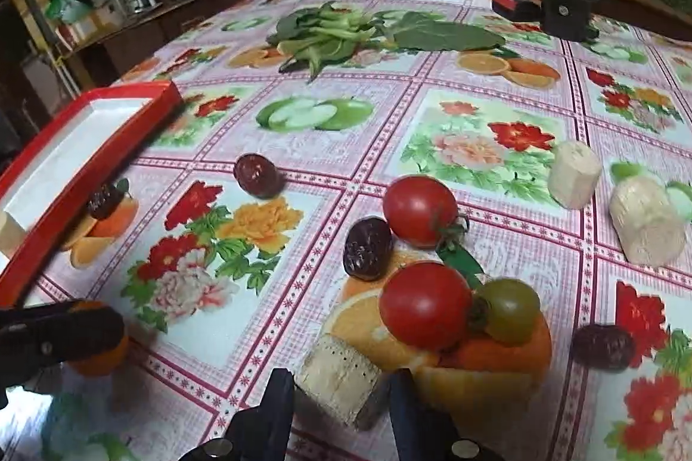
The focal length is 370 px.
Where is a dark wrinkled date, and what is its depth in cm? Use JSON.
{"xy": [368, 246], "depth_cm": 14.4}
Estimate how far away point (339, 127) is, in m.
0.216
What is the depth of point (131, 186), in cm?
23.7
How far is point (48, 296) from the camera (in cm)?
19.3
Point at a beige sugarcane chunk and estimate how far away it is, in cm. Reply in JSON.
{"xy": [649, 228], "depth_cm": 11.4}
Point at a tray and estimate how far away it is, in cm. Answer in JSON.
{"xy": [102, 125], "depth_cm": 31.6}
